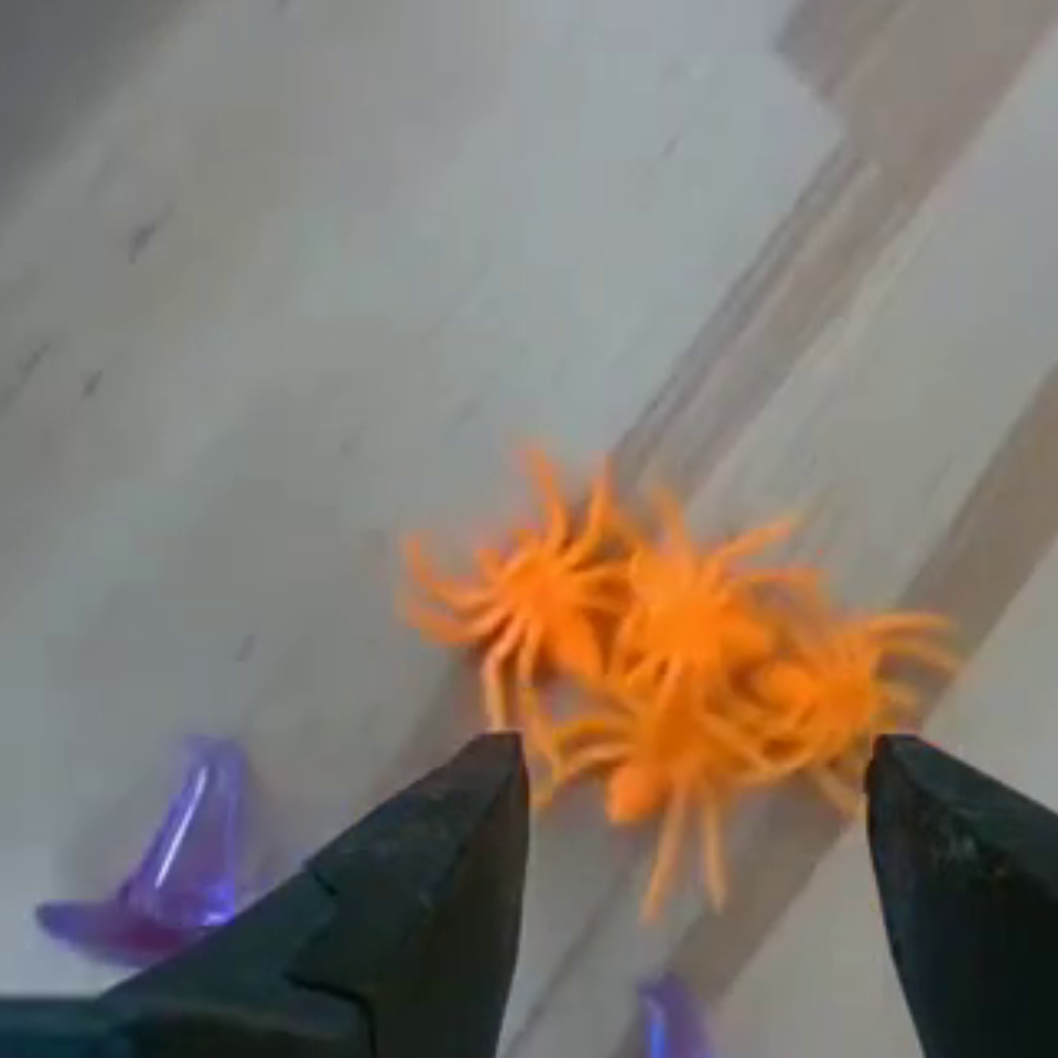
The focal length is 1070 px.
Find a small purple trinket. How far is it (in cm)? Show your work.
Position in the image: (190, 891)
Edge pixels: (97, 954), (249, 789)
Span in pixels = sqrt((249 - 97)^2 + (954 - 789)^2) = 224 px
True span: about 2.2 cm
Distance from the camera = focal length * true span / span in pixels = 1070 * 2.2 / 224 = 10.5 cm
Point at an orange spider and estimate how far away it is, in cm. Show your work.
Position in the image: (520, 616)
Edge pixels: (453, 646), (616, 520)
Span in pixels = sqrt((616 - 453)^2 + (646 - 520)^2) = 206 px
True span: about 2.3 cm
Distance from the camera = focal length * true span / span in pixels = 1070 * 2.3 / 206 = 11.9 cm
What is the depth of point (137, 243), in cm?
10.2
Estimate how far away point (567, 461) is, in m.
0.12
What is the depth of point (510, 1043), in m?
0.12
